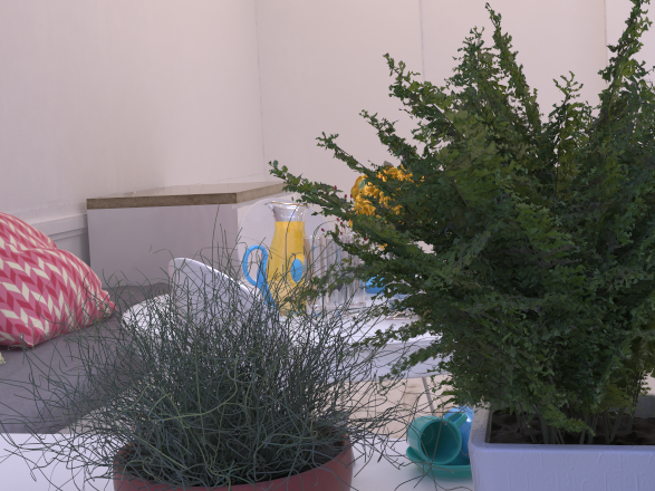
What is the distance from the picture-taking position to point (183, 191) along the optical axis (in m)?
4.35

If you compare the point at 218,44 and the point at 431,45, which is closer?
the point at 218,44

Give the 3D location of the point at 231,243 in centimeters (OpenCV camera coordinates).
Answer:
(-39, -1, 401)

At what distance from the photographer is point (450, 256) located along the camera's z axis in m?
0.70

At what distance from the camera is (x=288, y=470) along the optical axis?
2.96 ft

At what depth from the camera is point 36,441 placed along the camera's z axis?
56.4 inches

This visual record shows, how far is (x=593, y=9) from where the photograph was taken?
260 inches

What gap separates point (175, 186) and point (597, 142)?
431 centimetres

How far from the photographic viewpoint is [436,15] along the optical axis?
6820 millimetres

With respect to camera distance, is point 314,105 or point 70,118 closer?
point 70,118

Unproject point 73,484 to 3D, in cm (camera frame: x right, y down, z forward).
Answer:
(-31, 30, 124)

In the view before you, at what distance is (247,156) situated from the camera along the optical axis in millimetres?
6631

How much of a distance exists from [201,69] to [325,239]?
3689 millimetres

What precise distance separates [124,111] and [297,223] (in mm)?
2590

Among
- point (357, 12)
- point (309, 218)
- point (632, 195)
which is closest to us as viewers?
point (632, 195)

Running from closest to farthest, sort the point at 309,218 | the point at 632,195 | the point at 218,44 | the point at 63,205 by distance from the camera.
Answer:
the point at 632,195
the point at 309,218
the point at 63,205
the point at 218,44

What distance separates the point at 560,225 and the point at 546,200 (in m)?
0.02

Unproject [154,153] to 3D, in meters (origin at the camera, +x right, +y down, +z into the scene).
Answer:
(-0.88, -0.47, 5.00)

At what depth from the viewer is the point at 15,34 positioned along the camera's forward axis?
3.65 meters

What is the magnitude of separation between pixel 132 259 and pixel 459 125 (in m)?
3.51

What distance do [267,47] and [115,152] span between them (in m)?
2.67

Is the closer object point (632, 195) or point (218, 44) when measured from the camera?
point (632, 195)

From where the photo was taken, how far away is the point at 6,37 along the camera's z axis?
11.8 feet
